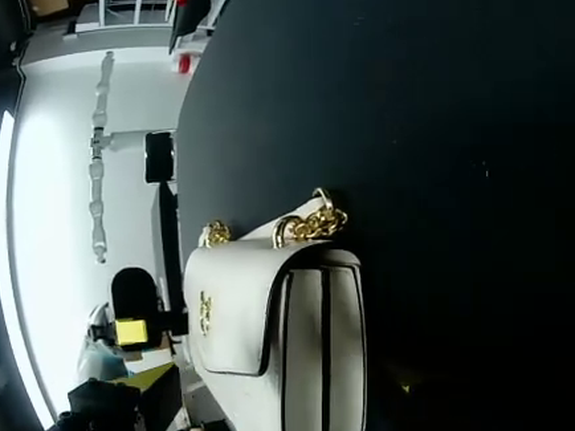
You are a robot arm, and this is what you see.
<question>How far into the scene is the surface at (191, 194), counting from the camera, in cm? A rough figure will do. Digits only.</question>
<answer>51</answer>
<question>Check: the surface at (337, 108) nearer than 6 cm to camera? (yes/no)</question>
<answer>No</answer>
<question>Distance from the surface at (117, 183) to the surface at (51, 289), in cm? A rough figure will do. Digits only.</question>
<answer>132</answer>
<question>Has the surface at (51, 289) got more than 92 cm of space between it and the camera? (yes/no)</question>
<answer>Yes</answer>
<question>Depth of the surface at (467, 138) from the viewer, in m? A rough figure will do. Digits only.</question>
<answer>0.08</answer>
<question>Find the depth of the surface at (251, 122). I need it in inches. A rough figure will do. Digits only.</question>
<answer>10</answer>
